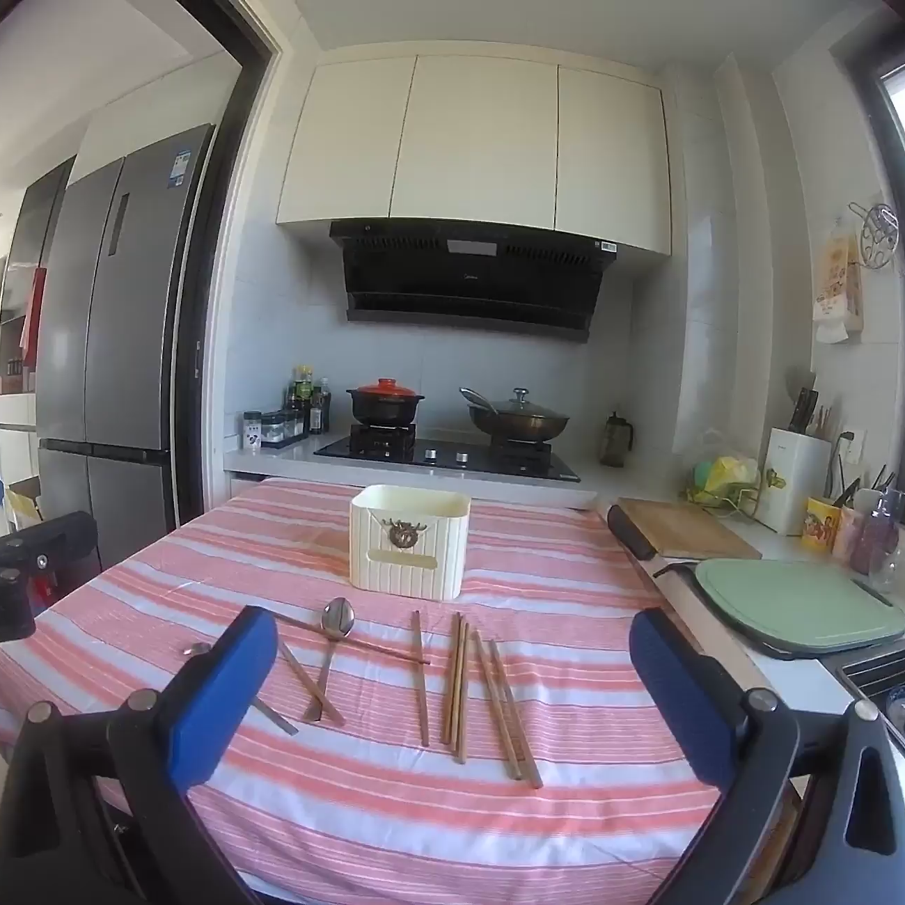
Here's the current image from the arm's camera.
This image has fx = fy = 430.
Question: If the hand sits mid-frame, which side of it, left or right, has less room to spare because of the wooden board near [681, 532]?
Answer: right

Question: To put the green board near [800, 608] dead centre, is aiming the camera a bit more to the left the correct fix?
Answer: no

